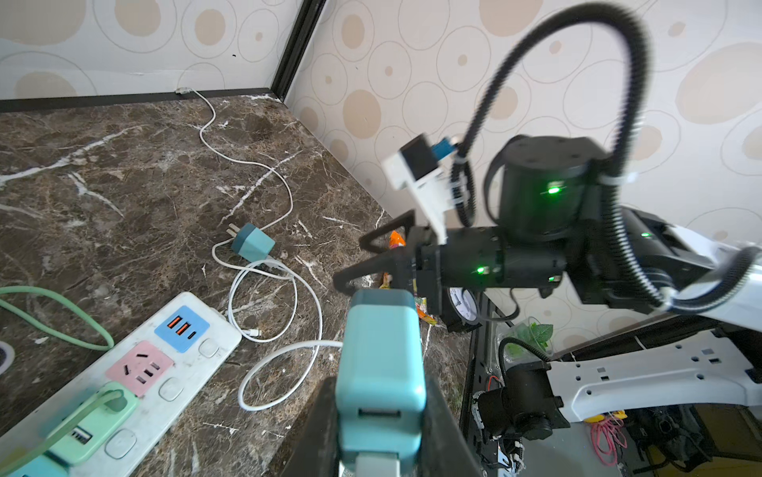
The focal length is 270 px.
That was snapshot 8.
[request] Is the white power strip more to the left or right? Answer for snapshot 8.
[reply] left
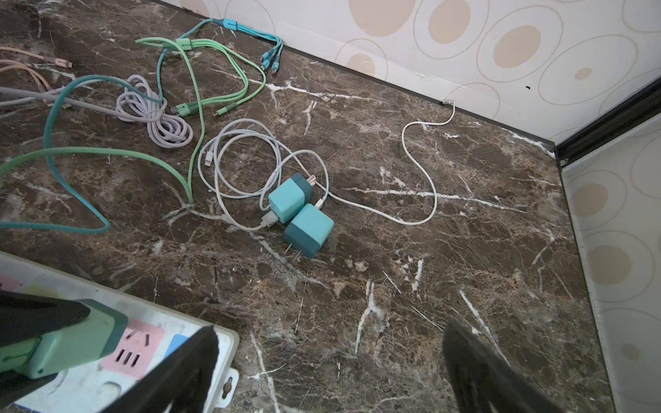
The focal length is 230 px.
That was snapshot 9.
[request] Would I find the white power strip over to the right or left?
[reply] left
